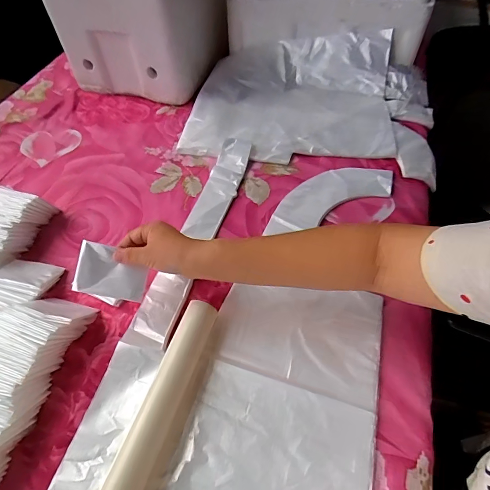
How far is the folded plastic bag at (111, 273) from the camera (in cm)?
43.0
